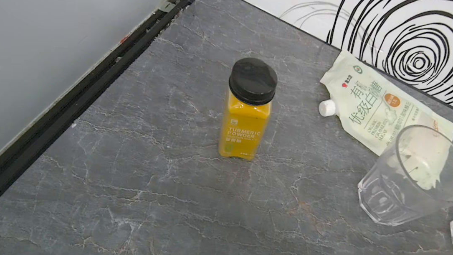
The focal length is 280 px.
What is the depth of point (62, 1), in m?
0.313
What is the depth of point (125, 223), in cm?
26.6
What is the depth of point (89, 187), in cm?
27.3
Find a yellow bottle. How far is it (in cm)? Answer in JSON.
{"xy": [252, 80], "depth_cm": 24.7}
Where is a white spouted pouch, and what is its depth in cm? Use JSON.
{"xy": [374, 109], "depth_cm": 41.1}
